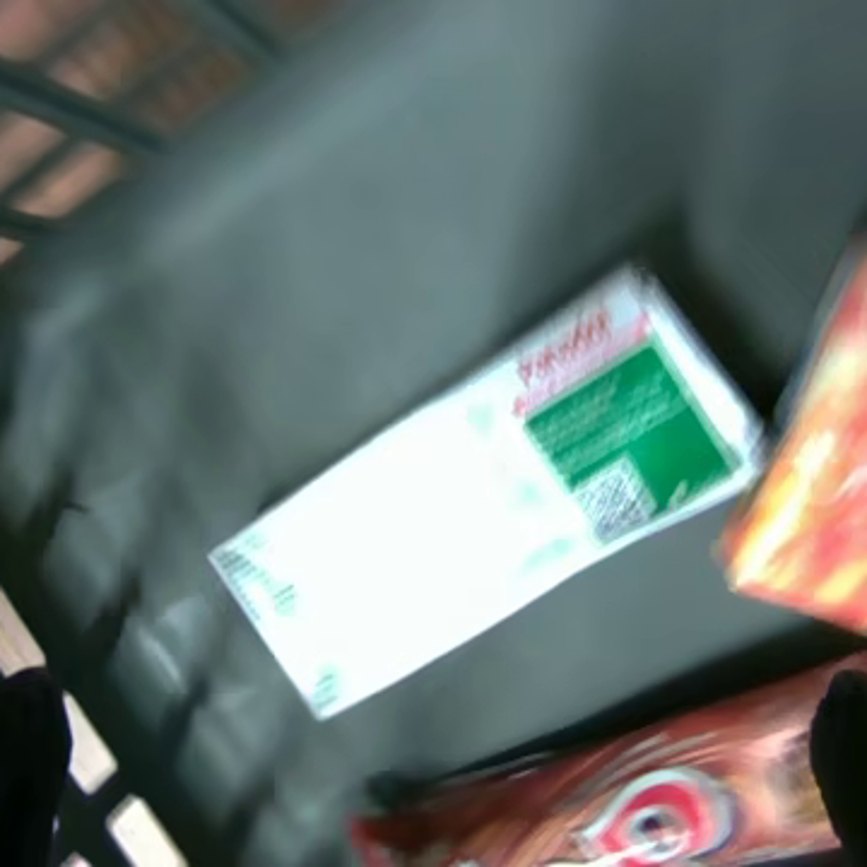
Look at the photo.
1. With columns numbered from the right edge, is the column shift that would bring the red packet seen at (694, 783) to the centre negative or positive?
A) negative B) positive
B
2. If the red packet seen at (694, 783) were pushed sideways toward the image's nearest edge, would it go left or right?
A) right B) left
A
